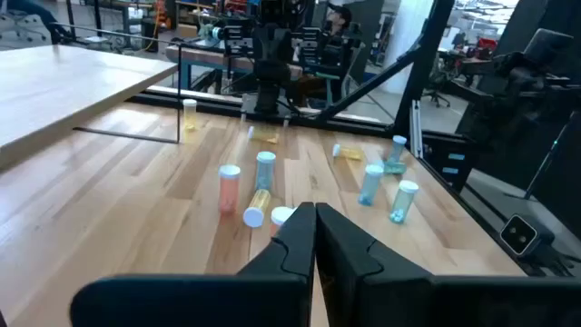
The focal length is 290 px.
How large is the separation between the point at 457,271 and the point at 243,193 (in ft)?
0.99

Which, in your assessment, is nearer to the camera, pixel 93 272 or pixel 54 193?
pixel 93 272

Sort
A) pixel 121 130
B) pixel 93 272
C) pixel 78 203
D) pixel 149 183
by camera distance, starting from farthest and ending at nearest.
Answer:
pixel 121 130 → pixel 149 183 → pixel 78 203 → pixel 93 272

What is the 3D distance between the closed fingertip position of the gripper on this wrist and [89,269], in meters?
0.28

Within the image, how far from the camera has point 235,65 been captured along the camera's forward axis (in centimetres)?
159.2

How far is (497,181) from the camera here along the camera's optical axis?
2773 mm

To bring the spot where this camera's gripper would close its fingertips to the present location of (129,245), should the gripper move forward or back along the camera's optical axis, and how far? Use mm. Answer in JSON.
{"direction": "forward", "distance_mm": 203}

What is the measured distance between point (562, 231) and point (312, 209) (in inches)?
114.26

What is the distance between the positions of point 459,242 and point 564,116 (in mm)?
466

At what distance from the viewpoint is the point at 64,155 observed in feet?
1.46

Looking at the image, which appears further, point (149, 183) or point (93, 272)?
point (149, 183)

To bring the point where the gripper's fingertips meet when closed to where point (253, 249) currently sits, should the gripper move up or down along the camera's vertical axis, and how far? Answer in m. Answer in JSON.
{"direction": "down", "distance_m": 0.077}

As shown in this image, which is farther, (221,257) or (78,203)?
(78,203)

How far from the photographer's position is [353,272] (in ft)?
0.21

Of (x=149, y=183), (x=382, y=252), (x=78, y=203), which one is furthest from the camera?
(x=149, y=183)

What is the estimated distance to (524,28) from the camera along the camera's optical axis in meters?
2.53

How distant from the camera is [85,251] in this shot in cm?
29.7

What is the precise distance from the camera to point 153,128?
0.59m

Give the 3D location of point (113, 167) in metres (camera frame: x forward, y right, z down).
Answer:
(0.441, -0.269, 0.003)

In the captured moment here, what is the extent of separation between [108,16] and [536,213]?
617.1 centimetres

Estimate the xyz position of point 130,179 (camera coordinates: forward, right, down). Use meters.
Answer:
(0.422, -0.234, 0.019)

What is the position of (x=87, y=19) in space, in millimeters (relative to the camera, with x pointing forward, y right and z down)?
(4577, -3225, -2304)

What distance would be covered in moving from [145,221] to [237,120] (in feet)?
1.34

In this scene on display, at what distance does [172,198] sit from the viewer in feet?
1.31

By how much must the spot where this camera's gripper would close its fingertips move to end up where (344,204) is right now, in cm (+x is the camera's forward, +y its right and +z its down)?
(34.7, 7.1, 4.1)

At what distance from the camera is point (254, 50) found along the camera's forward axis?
1.989 ft

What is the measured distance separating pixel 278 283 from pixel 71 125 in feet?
0.89
